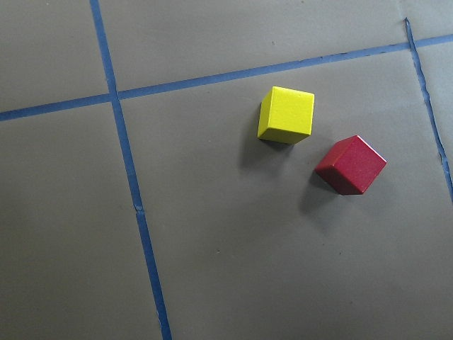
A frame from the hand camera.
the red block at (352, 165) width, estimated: 6.6 cm.
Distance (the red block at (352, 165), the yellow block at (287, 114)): 9.2 cm.
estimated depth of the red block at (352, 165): 36.6 cm.
